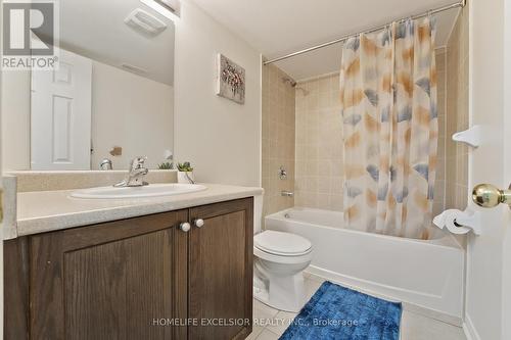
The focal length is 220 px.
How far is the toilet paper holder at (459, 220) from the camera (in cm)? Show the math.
Edge pixels: (432, 221), (480, 221)
Physical size ≈ 25.6 cm
Size in the image = 480 - 432 = 48 px
Distance = focal length × physical size / size in the image = 220 × 25.6 / 48 = 117.3 cm
